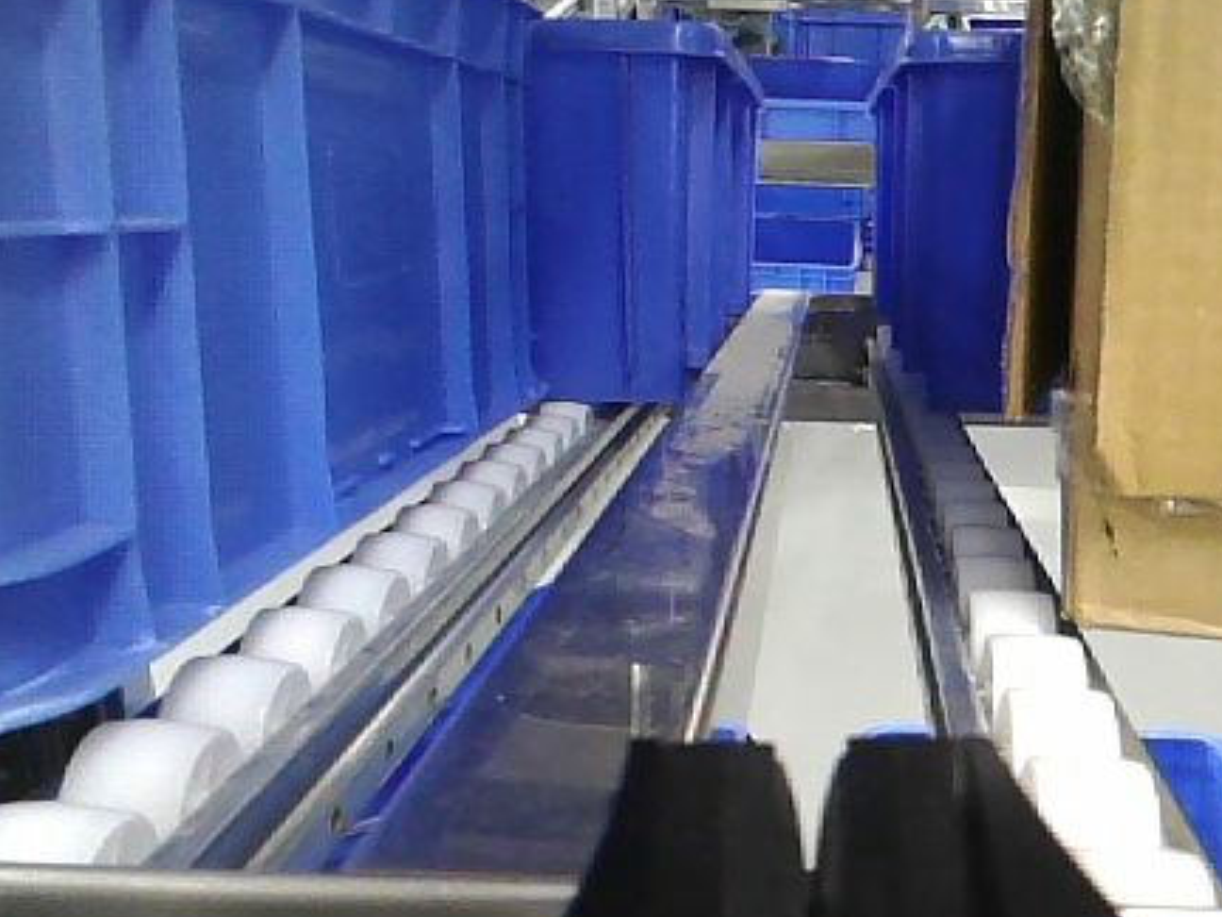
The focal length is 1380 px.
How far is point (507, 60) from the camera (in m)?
0.553
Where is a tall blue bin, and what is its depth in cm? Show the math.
Position in the image: (643, 108)
Edge pixels: (642, 24), (642, 397)
Size in pixels = 397 - 24 = 373 px
Physical size: about 16.6 cm
Depth = focal length * physical size / size in pixels = 1380 * 16.6 / 373 = 61.4 cm
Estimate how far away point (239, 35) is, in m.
0.300
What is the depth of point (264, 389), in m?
0.320
